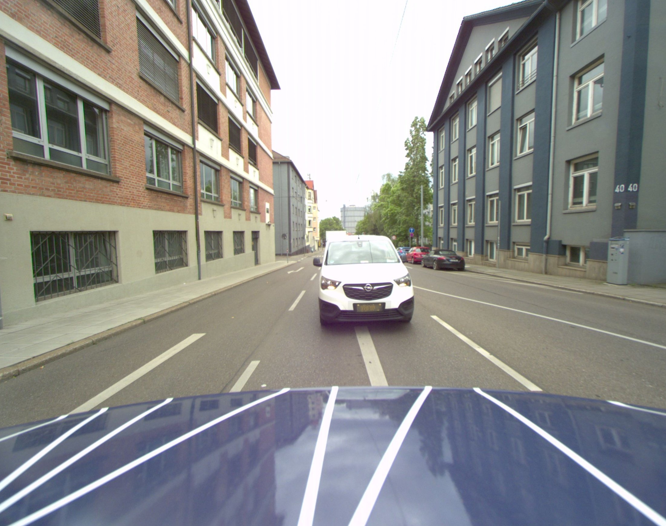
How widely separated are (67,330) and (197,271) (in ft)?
23.5

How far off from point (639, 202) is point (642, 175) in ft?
3.23

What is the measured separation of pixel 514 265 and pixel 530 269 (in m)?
1.38

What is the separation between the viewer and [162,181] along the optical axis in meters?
11.4

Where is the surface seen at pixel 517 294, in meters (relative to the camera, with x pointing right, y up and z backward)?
(6.31, -1.07, -9.44)

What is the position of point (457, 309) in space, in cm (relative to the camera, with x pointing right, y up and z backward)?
(317, -116, -710)

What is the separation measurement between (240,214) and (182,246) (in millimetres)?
6996

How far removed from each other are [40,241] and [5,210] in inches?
43.6

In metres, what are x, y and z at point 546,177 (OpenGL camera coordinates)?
(10.50, 4.20, -13.28)

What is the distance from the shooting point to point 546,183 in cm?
1327

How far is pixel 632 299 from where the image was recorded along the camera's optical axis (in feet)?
26.7

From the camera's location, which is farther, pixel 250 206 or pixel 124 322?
pixel 250 206

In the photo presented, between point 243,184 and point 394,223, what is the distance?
33733 mm

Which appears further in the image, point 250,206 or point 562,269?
point 250,206

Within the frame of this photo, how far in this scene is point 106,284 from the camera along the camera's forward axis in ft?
27.3

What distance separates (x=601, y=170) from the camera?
34.7 ft

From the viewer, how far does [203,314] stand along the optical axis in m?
7.54

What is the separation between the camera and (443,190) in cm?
2638

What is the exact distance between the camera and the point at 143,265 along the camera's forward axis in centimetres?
934

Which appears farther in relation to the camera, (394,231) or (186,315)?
(394,231)

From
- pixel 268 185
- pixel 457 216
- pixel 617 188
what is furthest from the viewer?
pixel 268 185

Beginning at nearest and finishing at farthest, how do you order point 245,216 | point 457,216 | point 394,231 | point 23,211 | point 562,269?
point 23,211
point 562,269
point 245,216
point 457,216
point 394,231

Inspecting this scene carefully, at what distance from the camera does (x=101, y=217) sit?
7638 mm
